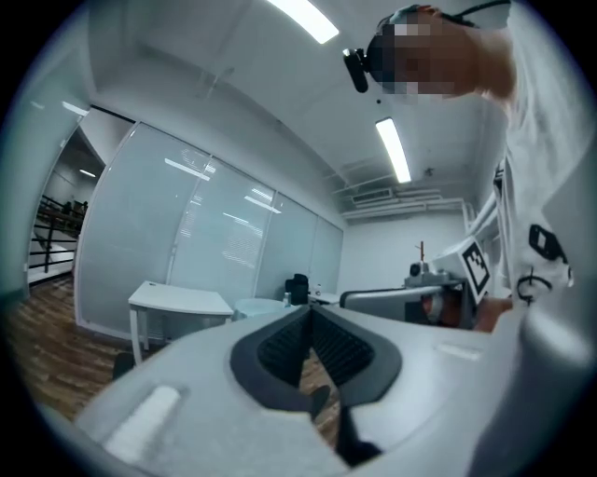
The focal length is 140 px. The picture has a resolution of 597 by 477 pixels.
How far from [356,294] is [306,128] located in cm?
274.3

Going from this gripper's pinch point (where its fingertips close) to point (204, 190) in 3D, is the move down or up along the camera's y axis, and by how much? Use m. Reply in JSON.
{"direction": "up", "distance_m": 0.664}

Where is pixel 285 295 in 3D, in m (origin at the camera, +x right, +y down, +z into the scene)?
(-0.200, 0.719, 1.688)

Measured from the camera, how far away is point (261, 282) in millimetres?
2065

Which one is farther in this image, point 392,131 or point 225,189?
point 225,189

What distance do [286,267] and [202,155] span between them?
2.15m

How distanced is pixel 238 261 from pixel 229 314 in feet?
2.81

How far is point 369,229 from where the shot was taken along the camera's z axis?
3379mm

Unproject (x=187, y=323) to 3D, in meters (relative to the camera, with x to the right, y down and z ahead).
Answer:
(-1.201, 0.901, 1.109)

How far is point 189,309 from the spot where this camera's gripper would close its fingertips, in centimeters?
128.8

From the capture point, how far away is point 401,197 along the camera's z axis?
262.4cm

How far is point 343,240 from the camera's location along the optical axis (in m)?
3.75

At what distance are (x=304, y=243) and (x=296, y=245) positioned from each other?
22.3 cm

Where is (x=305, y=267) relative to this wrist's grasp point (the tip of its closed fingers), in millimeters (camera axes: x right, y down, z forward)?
(65, 529, 2652)

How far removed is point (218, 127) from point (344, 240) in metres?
3.68

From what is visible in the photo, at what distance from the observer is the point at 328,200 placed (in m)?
3.35

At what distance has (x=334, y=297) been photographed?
2.72 metres

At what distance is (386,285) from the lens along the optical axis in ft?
8.88

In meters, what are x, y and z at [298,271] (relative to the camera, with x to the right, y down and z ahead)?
(-0.071, 0.624, 2.617)

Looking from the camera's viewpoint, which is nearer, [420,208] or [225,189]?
[225,189]

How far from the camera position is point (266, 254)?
215.4cm

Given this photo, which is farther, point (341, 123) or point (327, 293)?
point (327, 293)

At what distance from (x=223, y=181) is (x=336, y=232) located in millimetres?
2722

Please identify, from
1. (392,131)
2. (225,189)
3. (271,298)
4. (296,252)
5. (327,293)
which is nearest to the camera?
(392,131)

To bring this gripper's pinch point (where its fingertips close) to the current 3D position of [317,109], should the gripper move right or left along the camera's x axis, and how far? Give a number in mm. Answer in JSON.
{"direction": "right", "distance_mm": 231}

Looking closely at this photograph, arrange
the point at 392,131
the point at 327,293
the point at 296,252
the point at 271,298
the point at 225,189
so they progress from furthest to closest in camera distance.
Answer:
the point at 327,293
the point at 296,252
the point at 271,298
the point at 225,189
the point at 392,131

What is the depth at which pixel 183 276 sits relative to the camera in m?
1.32
